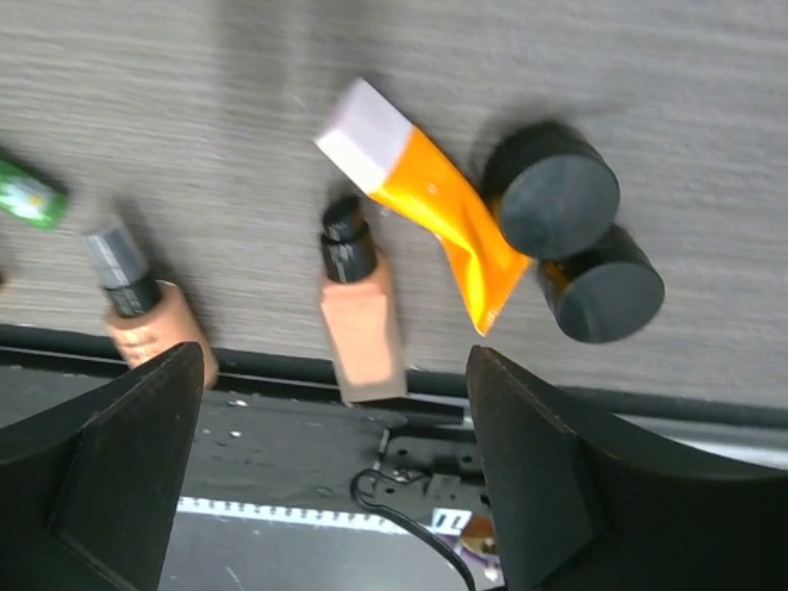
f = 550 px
**Which side of the beige black-capped foundation bottle near (x=149, y=317) is the inner side, facing the black round compact near (x=550, y=191), in the image, right or left?**
right

**Trimming a strip off just one side edge, which side, right or left, would you crop to cut out the orange white-capped tube near (x=370, y=139) but keep the black round compact near (x=550, y=191)?**
left

**To help someone find the orange white-capped tube near (x=370, y=139), should I tell them to look right of the beige black-capped foundation bottle near (x=149, y=317) in the image?**
yes

